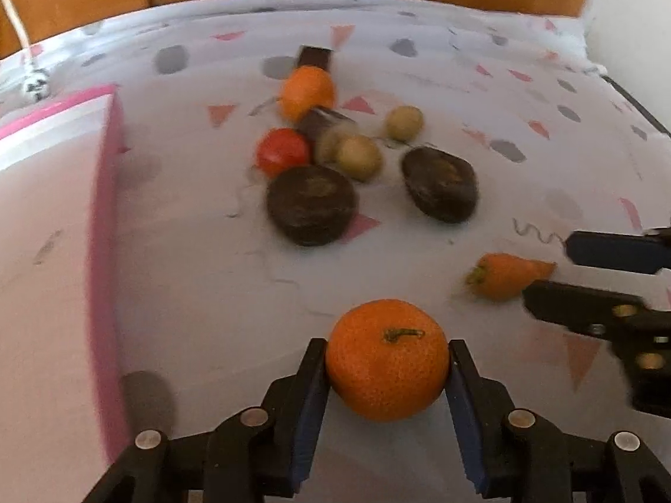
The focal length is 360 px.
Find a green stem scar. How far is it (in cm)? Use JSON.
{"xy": [393, 334], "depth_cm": 9.9}
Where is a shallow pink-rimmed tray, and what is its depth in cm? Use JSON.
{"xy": [105, 219], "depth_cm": 13.1}
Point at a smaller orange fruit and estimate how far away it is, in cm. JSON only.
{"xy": [307, 93], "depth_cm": 20.8}
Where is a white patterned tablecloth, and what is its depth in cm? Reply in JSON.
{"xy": [507, 137], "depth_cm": 27.2}
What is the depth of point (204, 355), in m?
0.12
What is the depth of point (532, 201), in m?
0.23
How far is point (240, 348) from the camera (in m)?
0.13
